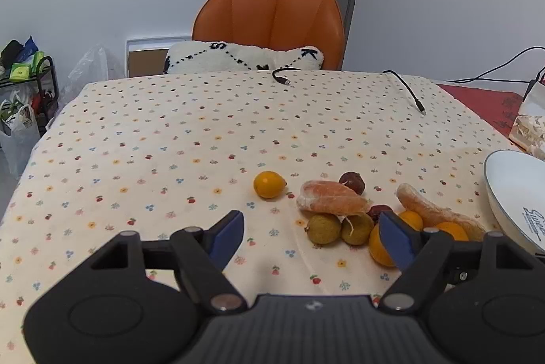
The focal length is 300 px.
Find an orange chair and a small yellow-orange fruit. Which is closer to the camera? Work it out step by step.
Orange chair: at (269, 20), depth ≈ 88.4 cm
Small yellow-orange fruit: at (269, 184), depth ≈ 24.4 cm
Depths: 24.4 < 88.4
Closer to the camera: small yellow-orange fruit
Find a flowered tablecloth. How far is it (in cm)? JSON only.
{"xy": [158, 134], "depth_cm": 30.2}
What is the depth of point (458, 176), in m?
0.327
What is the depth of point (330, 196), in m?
0.200
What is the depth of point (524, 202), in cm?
29.1
